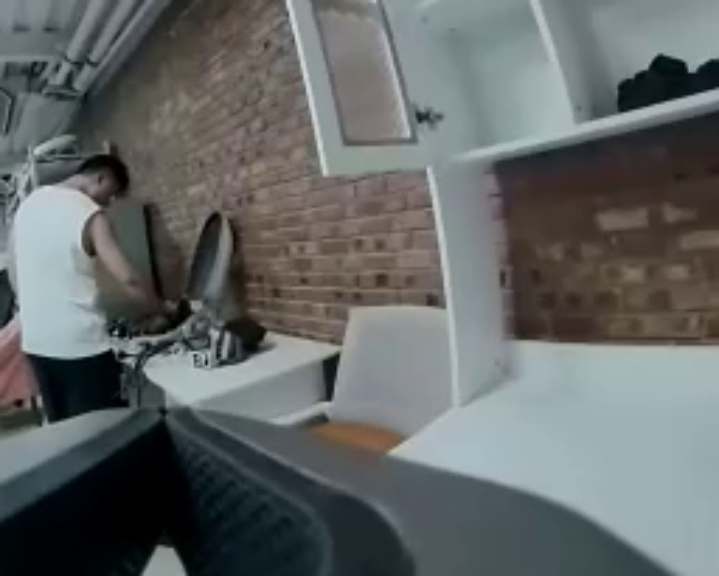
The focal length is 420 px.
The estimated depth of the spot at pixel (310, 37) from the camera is 0.7 m.
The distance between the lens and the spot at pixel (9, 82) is 2.3 m.
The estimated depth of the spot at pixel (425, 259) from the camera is 1.3 m.
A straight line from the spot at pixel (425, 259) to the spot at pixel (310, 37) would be 0.8 m long.
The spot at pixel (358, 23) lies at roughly 0.7 m from the camera.
